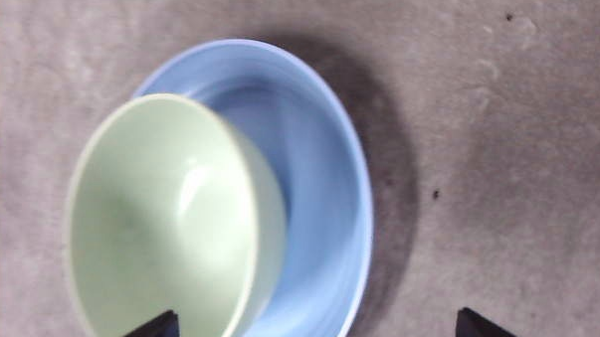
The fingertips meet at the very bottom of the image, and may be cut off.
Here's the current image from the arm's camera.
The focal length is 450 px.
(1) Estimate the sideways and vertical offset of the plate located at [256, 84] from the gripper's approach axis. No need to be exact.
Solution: You'd move 3 cm to the left and 5 cm up.
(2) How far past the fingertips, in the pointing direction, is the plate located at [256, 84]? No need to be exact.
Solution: The plate located at [256, 84] is 16 cm ahead.
